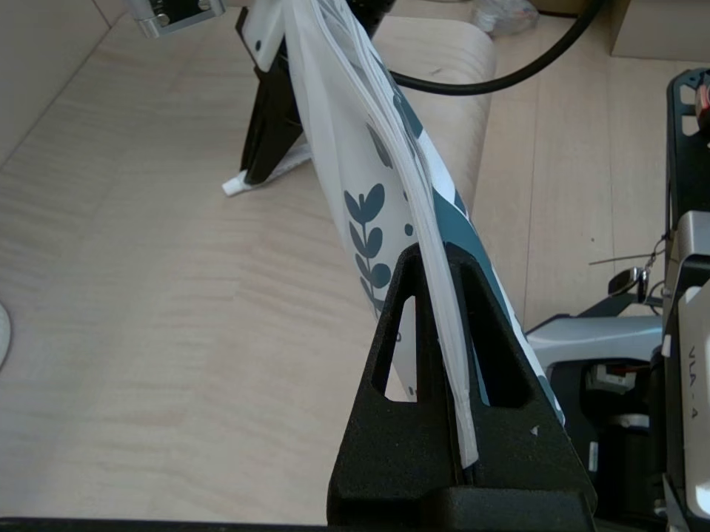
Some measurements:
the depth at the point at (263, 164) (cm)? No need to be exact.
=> 32 centimetres.
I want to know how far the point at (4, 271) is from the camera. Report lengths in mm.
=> 348 millimetres.
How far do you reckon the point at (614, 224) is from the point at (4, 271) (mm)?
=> 1209 millimetres.
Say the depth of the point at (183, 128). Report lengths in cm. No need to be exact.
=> 40 centimetres.
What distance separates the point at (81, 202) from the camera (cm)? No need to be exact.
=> 37 centimetres.
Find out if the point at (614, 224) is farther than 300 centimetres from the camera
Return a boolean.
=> False
